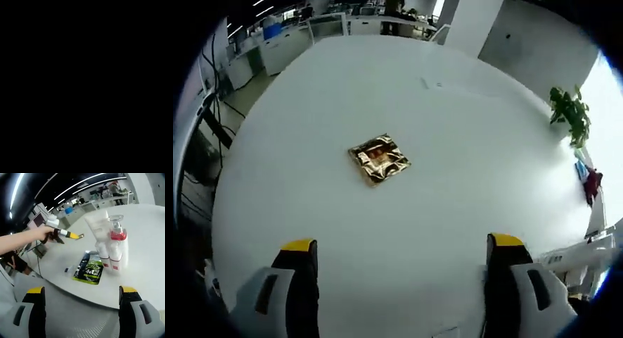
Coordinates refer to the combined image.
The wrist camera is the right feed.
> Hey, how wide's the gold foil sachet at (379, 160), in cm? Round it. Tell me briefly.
The gold foil sachet at (379, 160) has a width of 6 cm.
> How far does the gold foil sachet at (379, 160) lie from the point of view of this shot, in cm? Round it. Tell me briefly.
In this image, the depth of the gold foil sachet at (379, 160) is roughly 20 cm.
